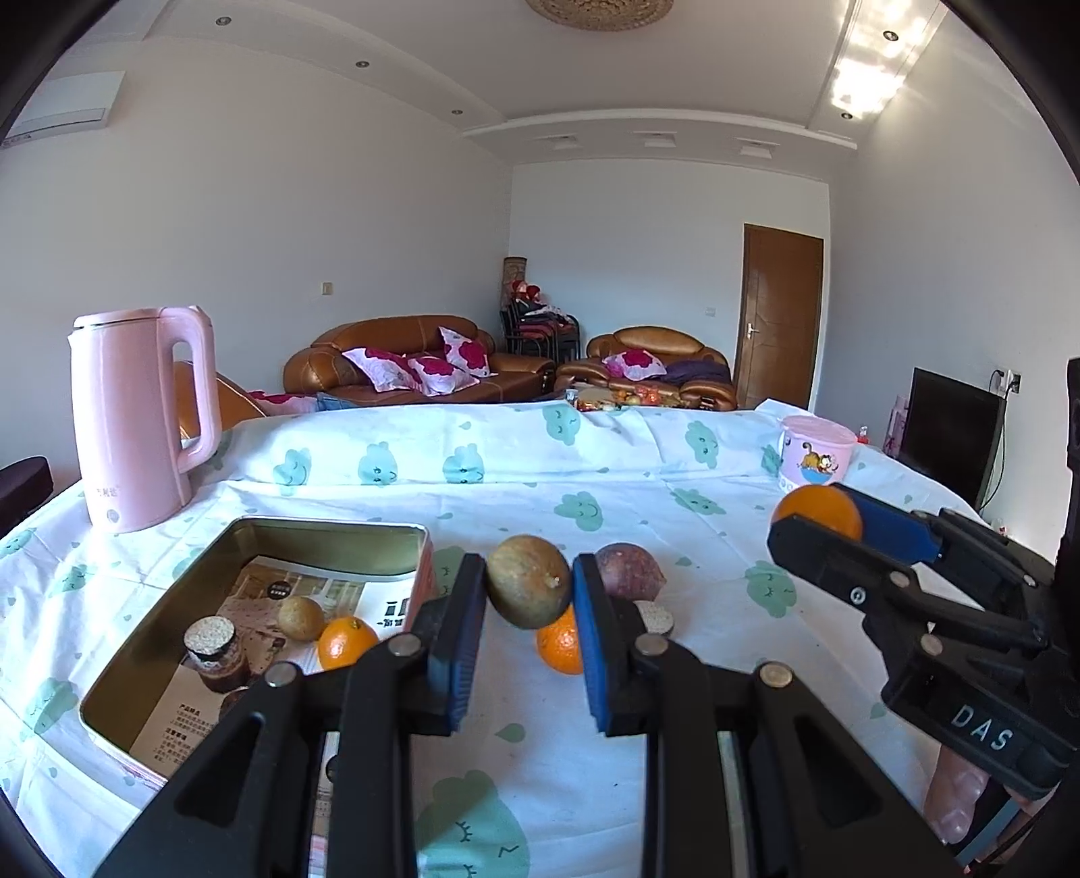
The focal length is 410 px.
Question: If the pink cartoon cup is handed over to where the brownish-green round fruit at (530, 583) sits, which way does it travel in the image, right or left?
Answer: left

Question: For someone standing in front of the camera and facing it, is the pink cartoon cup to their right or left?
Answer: left

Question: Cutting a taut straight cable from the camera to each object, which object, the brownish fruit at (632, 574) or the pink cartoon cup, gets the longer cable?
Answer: the pink cartoon cup

